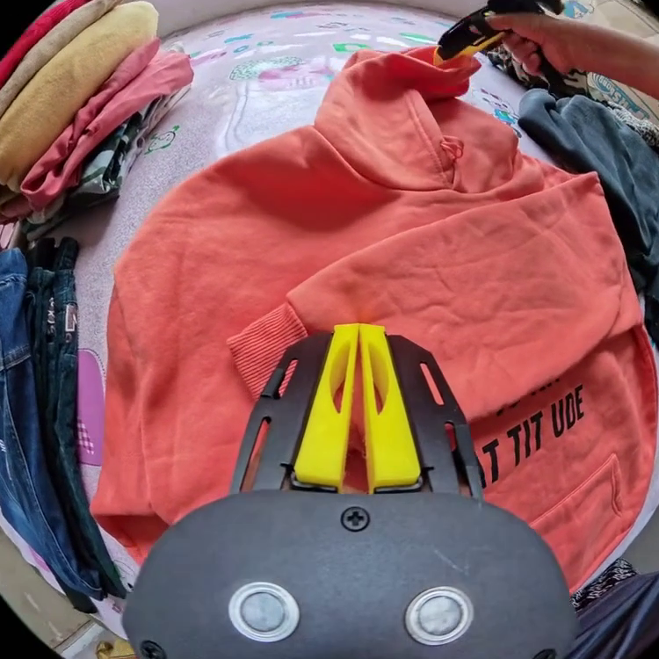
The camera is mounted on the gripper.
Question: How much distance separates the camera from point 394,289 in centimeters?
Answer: 18.7 centimetres.

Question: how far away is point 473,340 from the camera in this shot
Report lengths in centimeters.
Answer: 18.3 centimetres.

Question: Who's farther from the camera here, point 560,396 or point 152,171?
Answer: Point 152,171.

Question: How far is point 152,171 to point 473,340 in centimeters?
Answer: 45.6 centimetres.

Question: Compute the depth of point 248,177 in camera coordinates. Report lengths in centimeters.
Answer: 17.8 centimetres.

